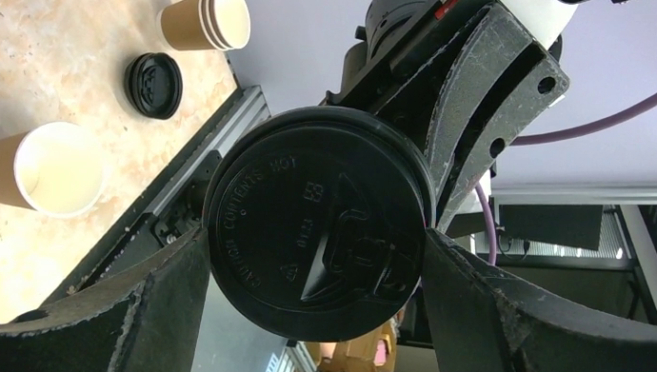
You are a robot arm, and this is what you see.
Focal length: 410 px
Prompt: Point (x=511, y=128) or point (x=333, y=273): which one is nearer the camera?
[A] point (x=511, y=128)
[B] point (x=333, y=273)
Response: B

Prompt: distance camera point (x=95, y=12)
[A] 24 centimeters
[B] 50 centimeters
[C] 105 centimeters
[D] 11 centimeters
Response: B

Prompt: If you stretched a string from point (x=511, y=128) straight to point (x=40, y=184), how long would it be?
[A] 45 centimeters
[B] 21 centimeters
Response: A

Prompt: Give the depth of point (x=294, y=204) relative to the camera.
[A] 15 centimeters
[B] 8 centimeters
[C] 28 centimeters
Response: A

